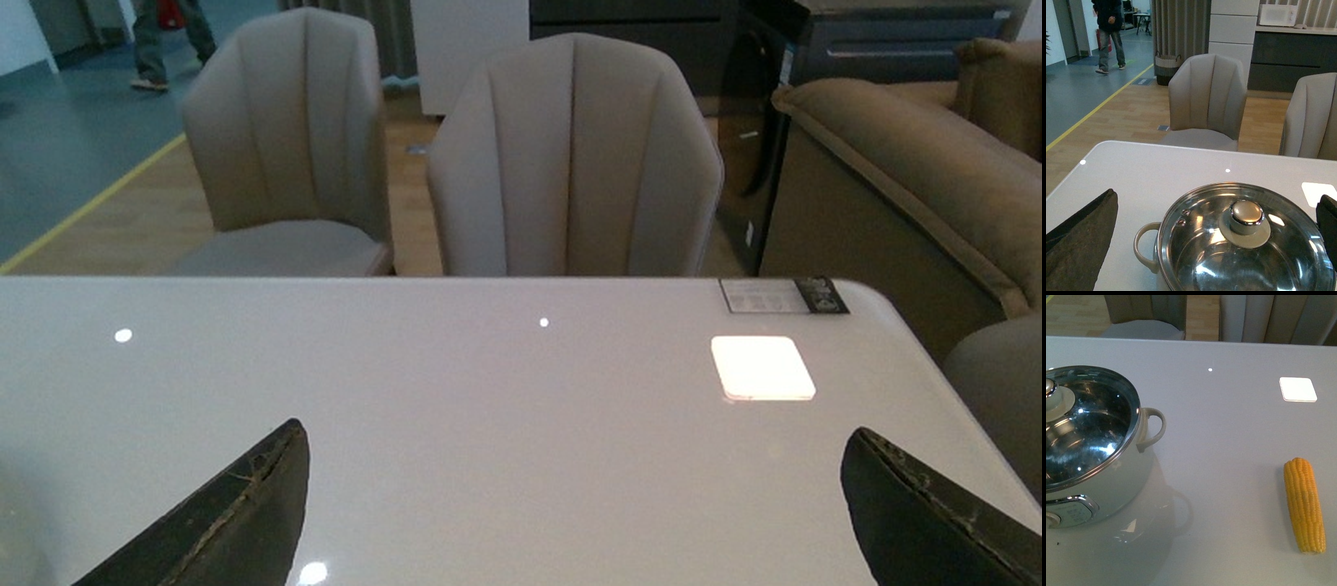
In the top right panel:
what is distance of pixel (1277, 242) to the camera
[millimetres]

378 mm.

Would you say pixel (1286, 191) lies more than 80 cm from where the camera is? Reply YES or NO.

NO.

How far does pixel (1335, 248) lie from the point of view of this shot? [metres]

0.087 m.

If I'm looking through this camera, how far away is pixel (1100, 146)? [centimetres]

82.1 cm.

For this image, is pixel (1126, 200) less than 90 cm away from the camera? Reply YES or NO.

YES.

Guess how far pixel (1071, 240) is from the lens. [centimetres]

7.0 cm.

